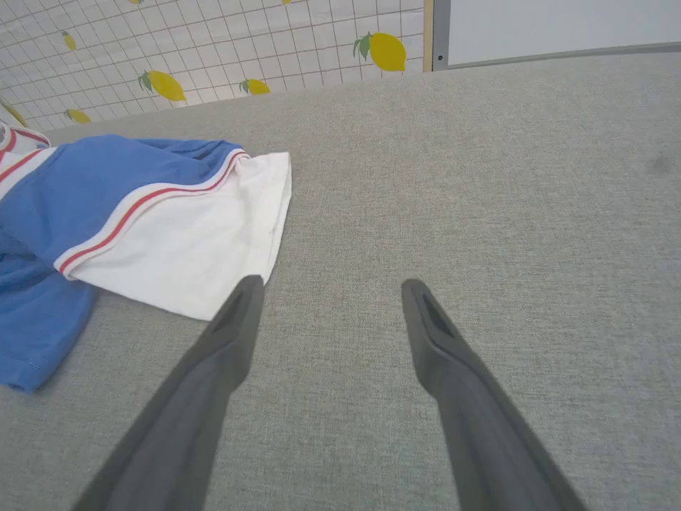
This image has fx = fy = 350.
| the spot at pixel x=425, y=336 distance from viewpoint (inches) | 3.5 |
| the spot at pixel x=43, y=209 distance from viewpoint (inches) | 8.7 |
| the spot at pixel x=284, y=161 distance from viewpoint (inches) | 10.4 |
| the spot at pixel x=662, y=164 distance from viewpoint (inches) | 9.2 |
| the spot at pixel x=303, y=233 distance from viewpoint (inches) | 9.3 |
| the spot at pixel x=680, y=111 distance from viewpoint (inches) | 10.5 |
